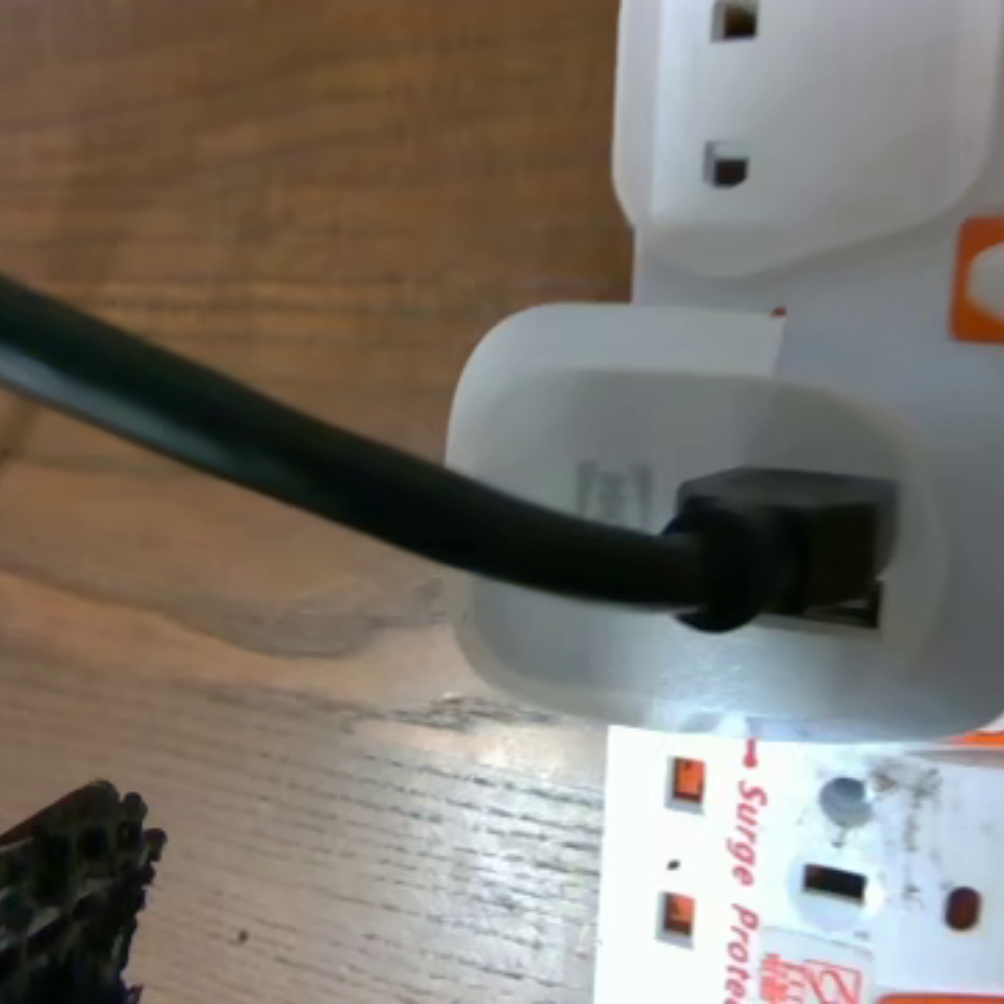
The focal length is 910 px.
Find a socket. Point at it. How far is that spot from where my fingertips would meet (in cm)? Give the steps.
Where the fingertips would meet: at (553, 830), depth ≈ 9.5 cm
Socket: at (902, 168), depth ≈ 11.2 cm
Ahead = object depth - fingertip depth = 11.2 - 9.5 = 1.7 cm
Right of the fingertips ≈ 4.3 cm
Down from the fingertips ≈ -7.6 cm
Distance = √(ahead² + right² + down²) = √(1.7² + 4.3² + (-7.6)²) = 8.9 cm
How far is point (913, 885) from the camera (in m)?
0.13
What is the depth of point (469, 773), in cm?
17.9
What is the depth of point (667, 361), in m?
0.10
